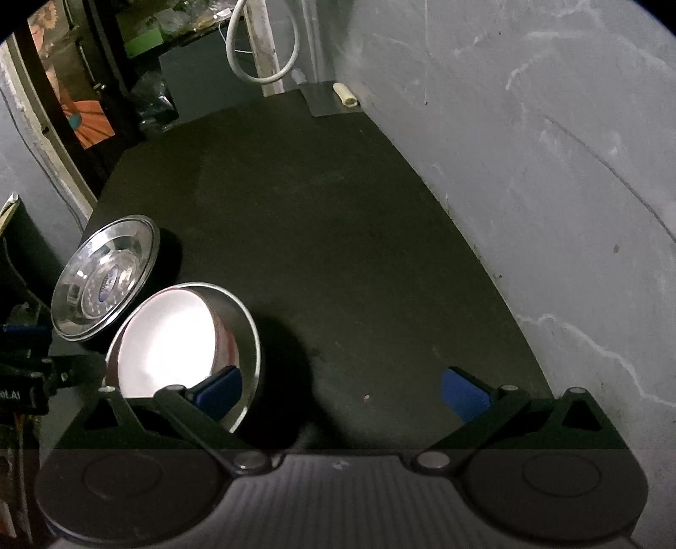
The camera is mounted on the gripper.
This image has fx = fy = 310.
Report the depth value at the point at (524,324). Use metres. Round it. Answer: About 0.22 m.
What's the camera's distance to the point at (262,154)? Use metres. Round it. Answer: About 0.40 m.
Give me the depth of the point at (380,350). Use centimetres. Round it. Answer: About 22 cm.
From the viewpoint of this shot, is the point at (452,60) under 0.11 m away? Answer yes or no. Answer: No.
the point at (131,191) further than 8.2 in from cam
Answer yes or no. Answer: Yes.
